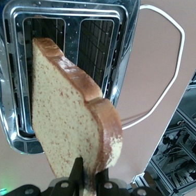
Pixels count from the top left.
the surface at (105,39) camera depth: 9.1 inches
closer to viewer the surface at (93,0) vs the bread near (69,122): the bread near (69,122)
depth gap the surface at (93,53) vs the surface at (100,1): 2.9 inches
camera range to the surface at (26,87): 8.4 inches
the surface at (168,122) depth: 29.8 inches
